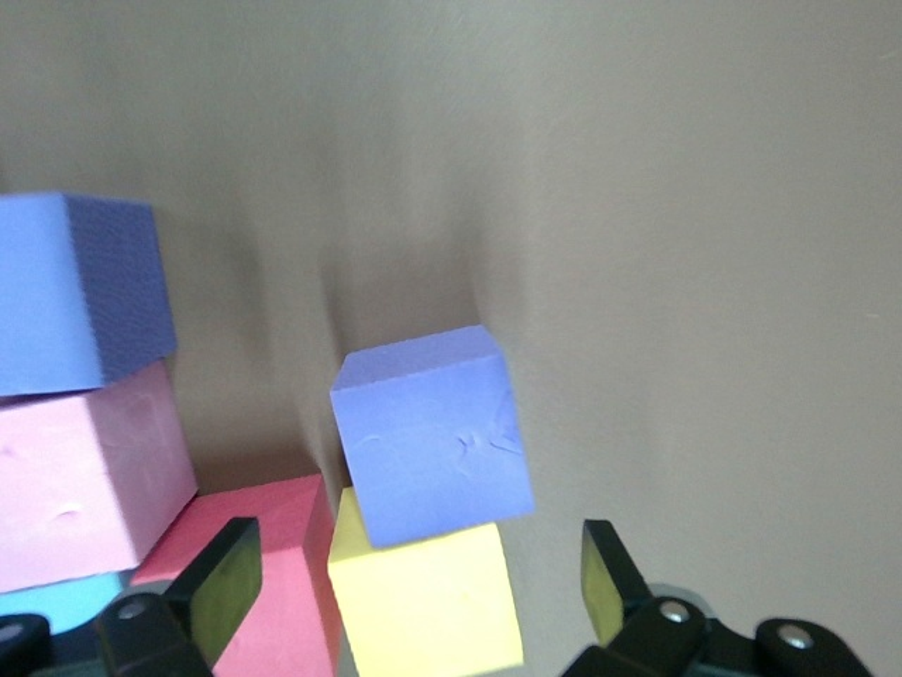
Question: My fingers vs the pink block located at (95, 464): how far apart, left to right?
Answer: left by 10.8 cm

Question: Checking: how far is the purple block located at (424, 408) from my camera right now?
Answer: 17.2 cm

Question: The pink block located at (95, 464): how far in front of the fingers, along the direction the hand points?
Answer: 1.5 cm

Question: Which direction, up or down in its own view, must the hand go to point right at the pink block located at (95, 464)?
Answer: up

Question: how much do i slide the jaws over and up or down so they're lined up on the purple block located at (424, 408)
Answer: right by 0.1 cm, up by 4.1 cm

